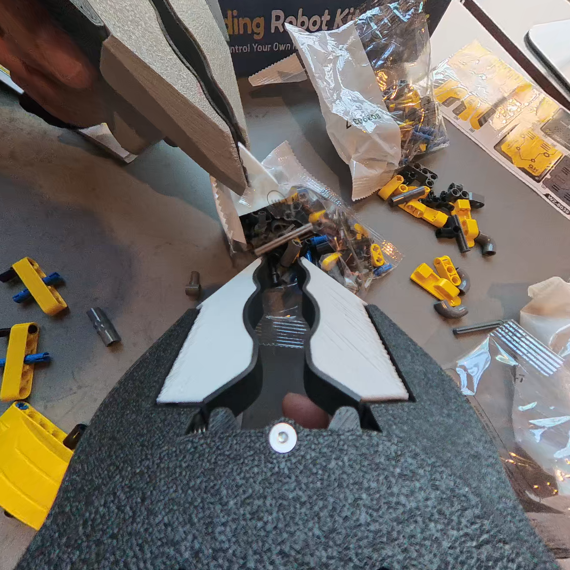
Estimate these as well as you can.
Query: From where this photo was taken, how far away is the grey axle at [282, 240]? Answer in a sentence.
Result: The estimated depth of the grey axle at [282, 240] from the camera is 134 mm.
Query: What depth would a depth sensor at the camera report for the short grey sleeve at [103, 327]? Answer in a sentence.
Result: The short grey sleeve at [103, 327] lies at roughly 136 mm from the camera.
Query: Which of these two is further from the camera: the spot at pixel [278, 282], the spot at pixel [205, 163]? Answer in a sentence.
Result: Ranking the spot at pixel [278, 282] and the spot at pixel [205, 163] by depth, the farther comes out as the spot at pixel [278, 282].
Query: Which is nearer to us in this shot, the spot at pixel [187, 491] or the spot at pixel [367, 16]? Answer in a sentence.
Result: Comparing how far the spot at pixel [187, 491] and the spot at pixel [367, 16] are from the camera, the nearer is the spot at pixel [187, 491].
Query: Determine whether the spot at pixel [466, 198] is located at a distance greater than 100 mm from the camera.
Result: Yes
